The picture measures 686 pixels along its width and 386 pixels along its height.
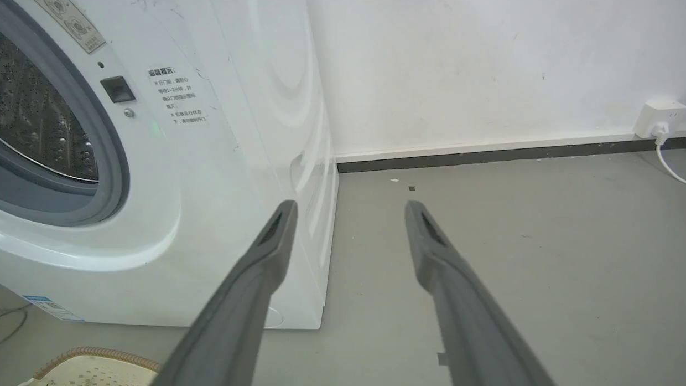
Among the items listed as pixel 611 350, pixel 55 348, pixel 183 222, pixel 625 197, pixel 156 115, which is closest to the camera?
pixel 156 115

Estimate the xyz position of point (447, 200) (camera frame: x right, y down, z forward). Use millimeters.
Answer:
(289, 21, 749)

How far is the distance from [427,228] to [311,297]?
0.402m

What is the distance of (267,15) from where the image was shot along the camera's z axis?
34.6cm

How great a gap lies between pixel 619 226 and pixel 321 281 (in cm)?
70.3

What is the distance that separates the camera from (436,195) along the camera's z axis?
2.534ft

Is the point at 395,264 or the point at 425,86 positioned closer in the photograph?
the point at 395,264

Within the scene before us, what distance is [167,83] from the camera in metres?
0.215

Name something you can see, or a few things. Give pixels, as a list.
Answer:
- wall socket (660, 118)

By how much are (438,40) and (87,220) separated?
0.759 m

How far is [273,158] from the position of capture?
33.4cm

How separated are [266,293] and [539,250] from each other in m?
0.701

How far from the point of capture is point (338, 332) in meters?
0.525

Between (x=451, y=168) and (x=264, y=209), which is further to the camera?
(x=451, y=168)

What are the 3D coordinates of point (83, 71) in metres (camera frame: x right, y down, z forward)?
(-0.229, -0.107, 0.232)

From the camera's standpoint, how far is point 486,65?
2.199ft

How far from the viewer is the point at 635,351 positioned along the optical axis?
418 mm

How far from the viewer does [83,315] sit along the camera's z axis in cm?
55.8
